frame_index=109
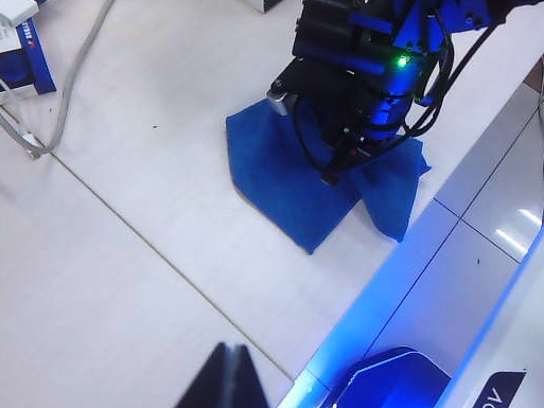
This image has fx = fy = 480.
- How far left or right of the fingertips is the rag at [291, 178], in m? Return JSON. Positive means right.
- {"right_m": 0.020}
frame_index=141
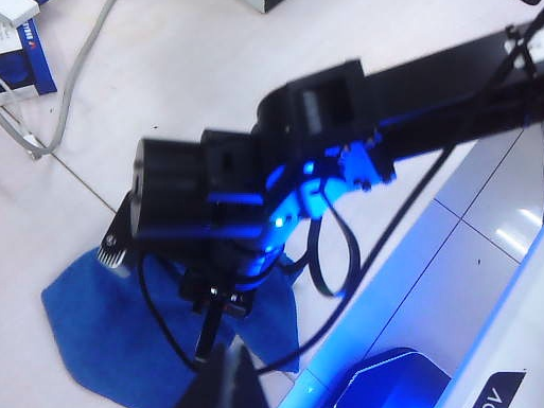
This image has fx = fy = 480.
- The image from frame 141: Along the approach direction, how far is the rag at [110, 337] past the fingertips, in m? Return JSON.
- {"answer_m": 0.237}
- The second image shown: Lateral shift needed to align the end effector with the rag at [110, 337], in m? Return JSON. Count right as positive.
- {"right_m": -0.144}
